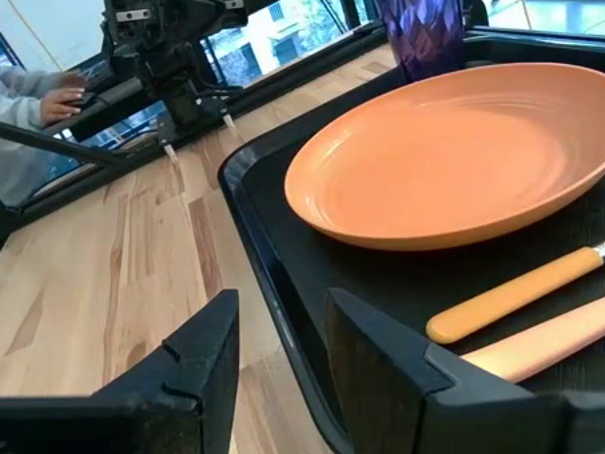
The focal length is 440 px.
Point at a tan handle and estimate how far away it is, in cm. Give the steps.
Position in the image: (514, 358)
Edge pixels: (562, 316), (576, 350)
Size in pixels = √((576 − 562)² + (350 − 316)²) = 37 px
Real size ≈ 1.6 cm
Depth = focal length × real size ÷ size in pixels = 440 × 1.6 ÷ 37 = 19.0 cm
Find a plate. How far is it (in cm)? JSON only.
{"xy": [468, 152], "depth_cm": 35.9}
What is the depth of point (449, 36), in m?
0.449
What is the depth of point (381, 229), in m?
0.322
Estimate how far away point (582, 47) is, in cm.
38.4
